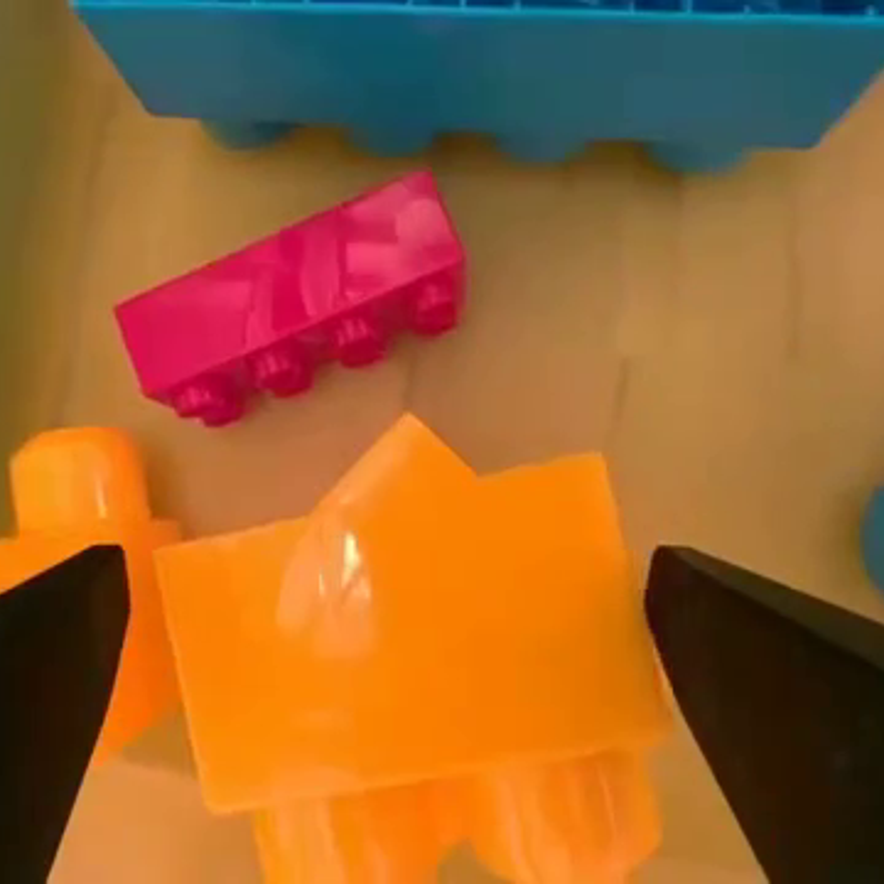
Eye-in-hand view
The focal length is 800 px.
From the viewpoint of someone standing in front of the camera but facing away from the lens, on which side, left or right, does the red block at pixel (298, 293) sit relative to the long blue block at pixel (489, 60)?
(A) left (B) right
(A)
Going from the top of the image toward the bottom, which do you get to later: the red block at pixel (298, 293) or the orange block at pixel (391, 612)?
(A) the red block (B) the orange block
(B)
If the long blue block at pixel (489, 60) is struck on the side facing toward the red block at pixel (298, 293), which way does it get knocked from the camera's view, right or left?
(A) right (B) left
(A)
